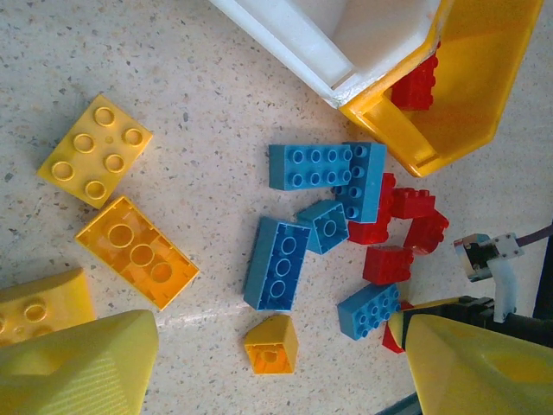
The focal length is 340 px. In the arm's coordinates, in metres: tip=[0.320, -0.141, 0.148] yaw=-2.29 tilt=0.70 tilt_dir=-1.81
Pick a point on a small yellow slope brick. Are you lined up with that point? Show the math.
Small yellow slope brick: pixel (272, 345)
Spot straight below the gripper: (156, 240)
Error right in the picture ~ 0.081 m
Error up in the picture ~ -0.095 m
Picture right, in the arm's axes = (cos(yaw), sin(yaw)) = (cos(-2.29), sin(-2.29)) = (-0.659, -0.752)
Picture up, in the arm's axes = (-sin(yaw), cos(yaw)) = (0.752, -0.659)
Move = error right * picture right + error up * picture up = 0.081 * (-0.659, -0.752) + (-0.095) * (0.752, -0.659) = (-0.125, 0.002) m
Target = tip + move = (0.320, -0.141) + (-0.125, 0.002) = (0.195, -0.139) m
Distance to move = sqrt((-0.125)**2 + 0.002**2) = 0.125 m
Lined up (within 0.02 m)? 0.125 >= 0.02, so no
